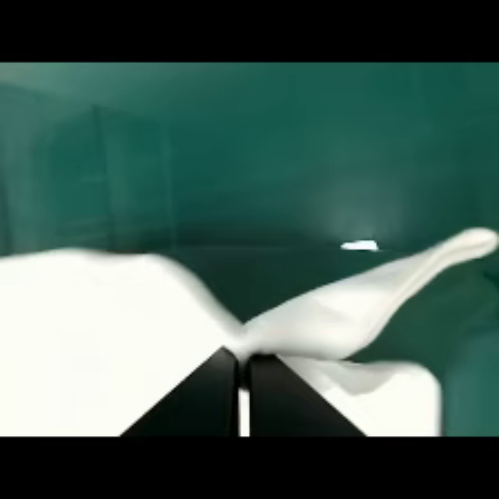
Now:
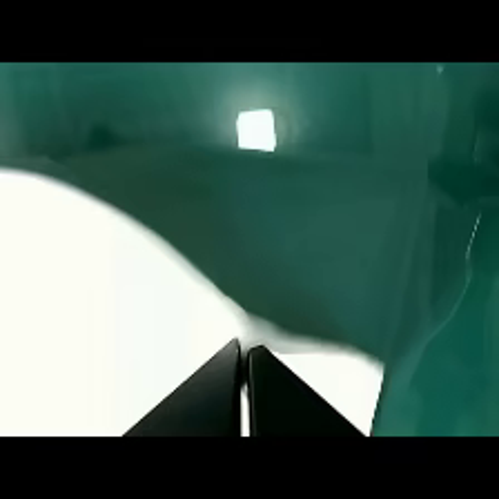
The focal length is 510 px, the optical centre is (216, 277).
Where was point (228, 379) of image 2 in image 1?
on the gripper
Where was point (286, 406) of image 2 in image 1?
on the gripper
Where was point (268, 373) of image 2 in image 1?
on the gripper
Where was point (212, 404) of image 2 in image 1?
on the gripper
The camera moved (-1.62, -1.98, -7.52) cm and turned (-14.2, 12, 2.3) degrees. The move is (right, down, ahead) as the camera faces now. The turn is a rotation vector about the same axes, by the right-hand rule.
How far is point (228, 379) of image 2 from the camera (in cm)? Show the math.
In image 1: it moves with the camera, so can't triangulate
Estimated depth ≈ 13.3 cm
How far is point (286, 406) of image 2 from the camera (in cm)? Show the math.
In image 1: it moves with the camera, so can't triangulate
Estimated depth ≈ 11.5 cm
